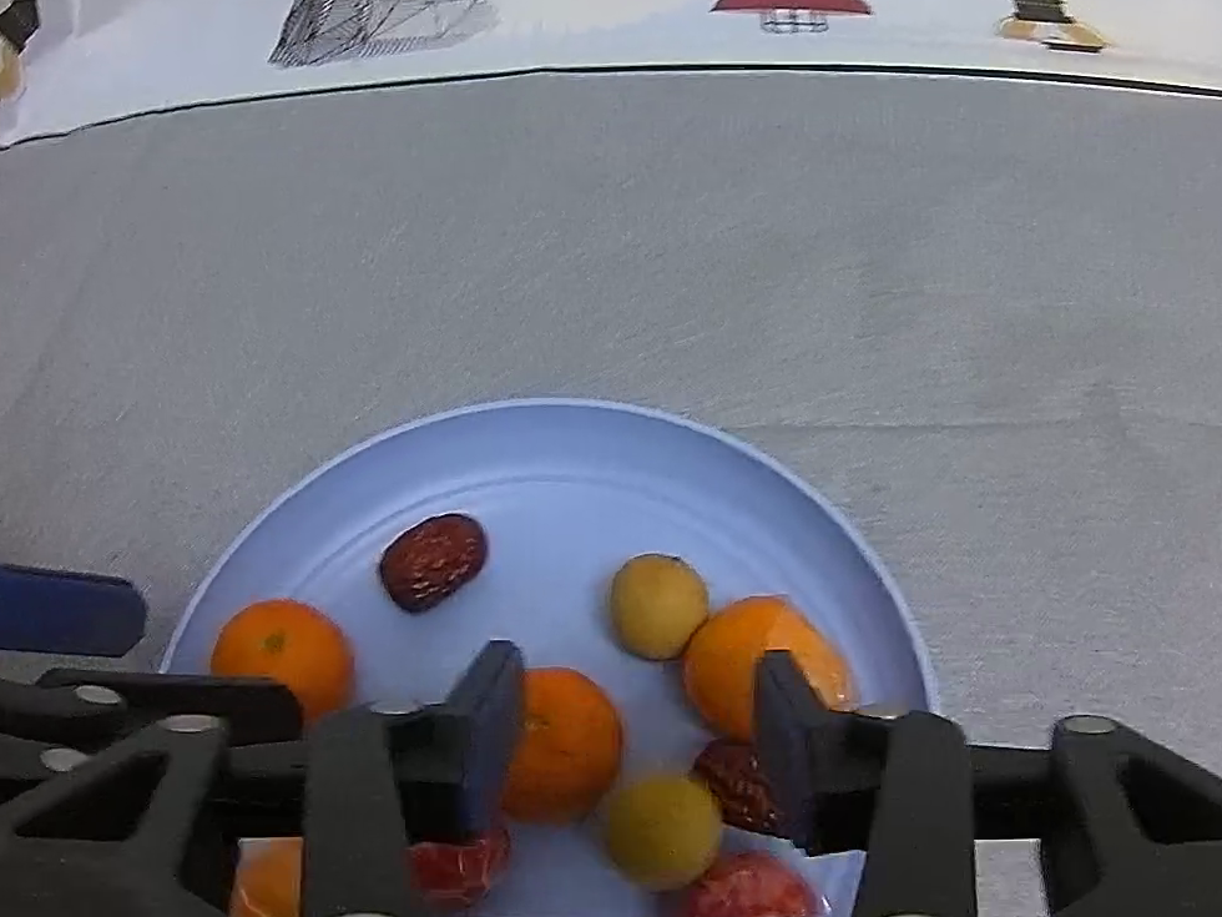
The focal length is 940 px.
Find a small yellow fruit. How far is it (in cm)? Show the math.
Pixel: (660, 600)
Endpoints: (659, 554), (659, 660)
Size in pixels = 660 - 554 = 106 px
True size: about 2.8 cm
Distance from the camera = focal length * true size / size in pixels = 940 * 2.8 / 106 = 24.8 cm
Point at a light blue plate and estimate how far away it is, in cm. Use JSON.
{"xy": [576, 487], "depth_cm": 27.4}
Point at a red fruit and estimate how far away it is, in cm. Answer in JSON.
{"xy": [743, 887], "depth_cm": 18.9}
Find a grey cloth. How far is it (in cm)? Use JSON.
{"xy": [1221, 426], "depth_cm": 28.2}
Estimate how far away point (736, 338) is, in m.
0.317
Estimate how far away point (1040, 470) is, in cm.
27.8
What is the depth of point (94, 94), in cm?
44.9
